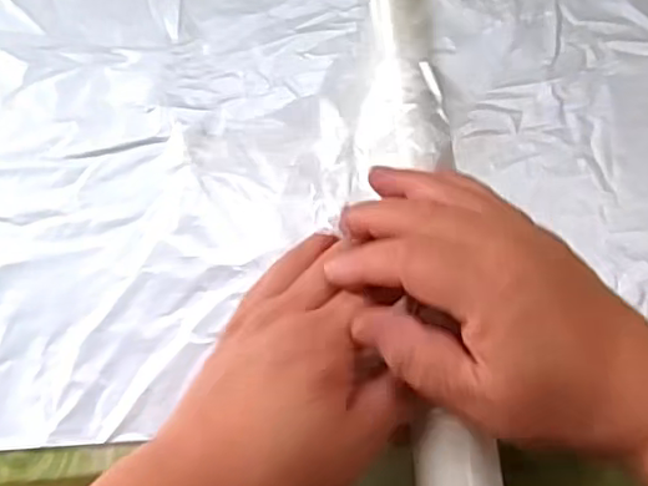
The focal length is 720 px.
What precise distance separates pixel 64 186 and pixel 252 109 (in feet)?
0.388

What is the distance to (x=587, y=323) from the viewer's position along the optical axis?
0.287m

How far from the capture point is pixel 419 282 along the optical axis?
0.995ft

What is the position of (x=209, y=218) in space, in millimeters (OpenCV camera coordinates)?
(-64, -17, 423)

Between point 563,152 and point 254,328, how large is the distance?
21.6 centimetres

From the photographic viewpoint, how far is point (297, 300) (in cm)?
34.7

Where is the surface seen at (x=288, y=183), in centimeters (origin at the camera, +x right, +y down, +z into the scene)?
(-1.9, -3.7, 42.4)

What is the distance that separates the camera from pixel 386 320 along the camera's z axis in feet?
1.029

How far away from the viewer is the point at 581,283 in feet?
0.997

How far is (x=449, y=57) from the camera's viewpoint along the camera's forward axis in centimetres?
40.0

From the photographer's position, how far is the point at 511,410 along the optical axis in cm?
29.0

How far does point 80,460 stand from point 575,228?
287 millimetres

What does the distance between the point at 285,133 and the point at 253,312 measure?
128 millimetres

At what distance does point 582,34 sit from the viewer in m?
0.453

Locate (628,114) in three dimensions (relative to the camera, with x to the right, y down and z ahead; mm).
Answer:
(193, -82, 429)

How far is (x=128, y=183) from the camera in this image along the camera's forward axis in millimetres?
435
